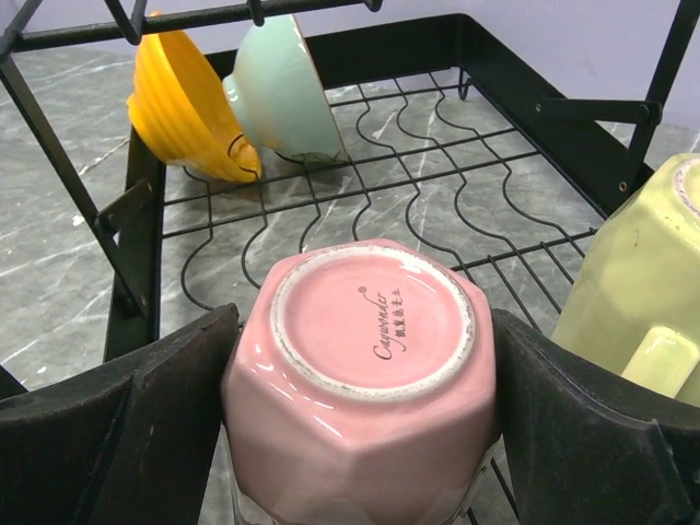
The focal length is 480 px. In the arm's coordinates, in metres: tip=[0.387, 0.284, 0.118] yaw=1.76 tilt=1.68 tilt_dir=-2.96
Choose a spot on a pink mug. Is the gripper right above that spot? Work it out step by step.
Pink mug: pixel (359, 380)
Spot straight below the gripper: (364, 319)
Gap right in the image ≈ 0.003 m
Gap up in the image ≈ -0.040 m
Image right, in the arm's axes = (cos(yaw), sin(yaw)) = (cos(1.76), sin(1.76)) = (-0.188, 0.982)
Image up, in the arm's axes = (-sin(yaw), cos(yaw)) = (-0.982, -0.188)
Move = gap right × image right + gap up × image up = 0.003 × (-0.188, 0.982) + (-0.040) × (-0.982, -0.188) = (0.039, 0.010) m
Goal = tip + move = (0.387, 0.284) + (0.039, 0.010) = (0.426, 0.294) m
Length of the move = √(0.039² + 0.010²) = 0.040 m
Lined up (within 0.02 m)? 0.040 ≥ 0.02, so no
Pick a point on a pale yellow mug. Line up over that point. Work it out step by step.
Pale yellow mug: pixel (697, 314)
Spot straight below the gripper: (364, 319)
Gap right in the image ≈ 0.096 m
Gap up in the image ≈ -0.008 m
Image right, in the arm's axes = (cos(yaw), sin(yaw)) = (cos(1.76), sin(1.76)) = (-0.188, 0.982)
Image up, in the arm's axes = (-sin(yaw), cos(yaw)) = (-0.982, -0.188)
Move = gap right × image right + gap up × image up = 0.096 × (-0.188, 0.982) + (-0.008) × (-0.982, -0.188) = (-0.010, 0.096) m
Goal = tip + move = (0.387, 0.284) + (-0.010, 0.096) = (0.377, 0.380) m
Length of the move = √((-0.010)² + 0.096²) = 0.097 m
Lined up before moving (within 0.02 m)? 0.097 ≥ 0.02, so no
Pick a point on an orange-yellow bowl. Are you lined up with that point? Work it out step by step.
Orange-yellow bowl: pixel (185, 125)
Spot straight below the gripper: (364, 319)
Gap right in the image ≈ -0.116 m
Gap up in the image ≈ 0.169 m
Image right, in the arm's axes = (cos(yaw), sin(yaw)) = (cos(1.76), sin(1.76)) = (-0.188, 0.982)
Image up, in the arm's axes = (-sin(yaw), cos(yaw)) = (-0.982, -0.188)
Move = gap right × image right + gap up × image up = -0.116 × (-0.188, 0.982) + 0.169 × (-0.982, -0.188) = (-0.144, -0.146) m
Goal = tip + move = (0.387, 0.284) + (-0.144, -0.146) = (0.243, 0.138) m
Length of the move = √((-0.144)² + (-0.146)²) = 0.205 m
Lined up (within 0.02 m)? 0.205 ≥ 0.02, so no
